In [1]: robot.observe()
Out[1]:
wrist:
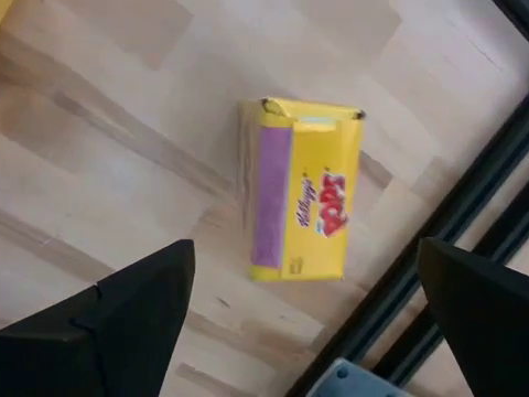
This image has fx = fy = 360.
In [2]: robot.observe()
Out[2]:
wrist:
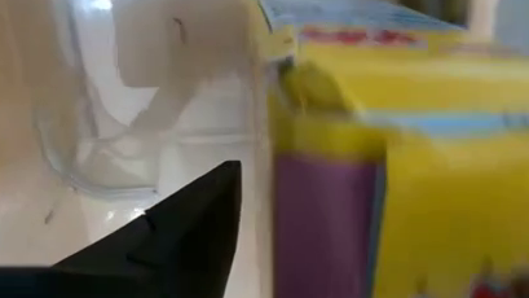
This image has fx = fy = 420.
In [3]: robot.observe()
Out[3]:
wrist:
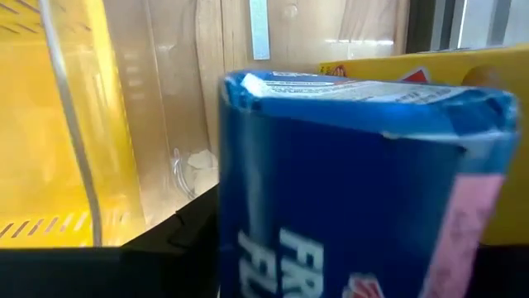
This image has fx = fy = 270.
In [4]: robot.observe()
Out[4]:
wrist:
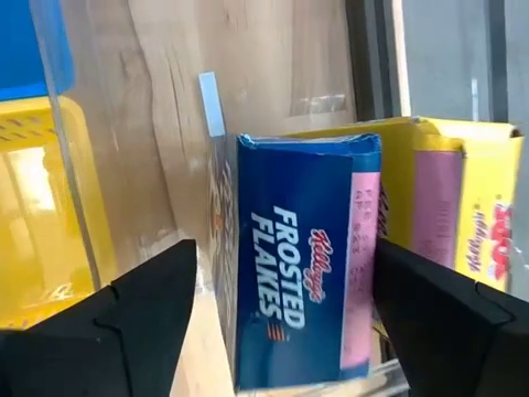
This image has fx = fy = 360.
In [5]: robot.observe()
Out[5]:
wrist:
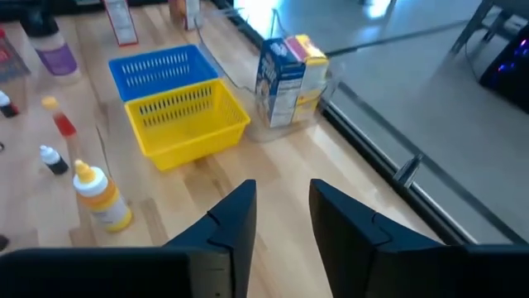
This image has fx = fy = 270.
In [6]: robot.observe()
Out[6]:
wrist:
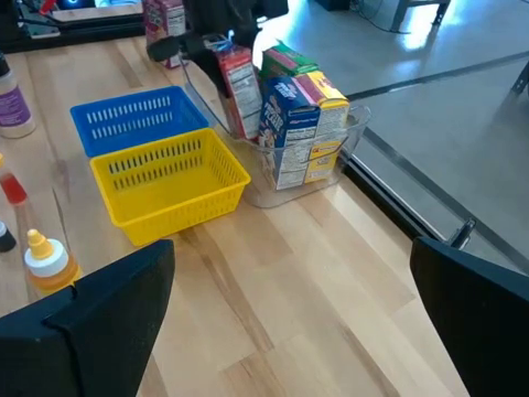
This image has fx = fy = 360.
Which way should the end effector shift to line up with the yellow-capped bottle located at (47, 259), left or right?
Left

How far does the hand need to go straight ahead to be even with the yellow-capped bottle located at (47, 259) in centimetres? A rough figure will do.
About 14 cm

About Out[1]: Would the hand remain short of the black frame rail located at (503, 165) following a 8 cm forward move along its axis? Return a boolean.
True

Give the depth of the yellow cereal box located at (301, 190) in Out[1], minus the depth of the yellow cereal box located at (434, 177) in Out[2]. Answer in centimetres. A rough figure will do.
8 cm

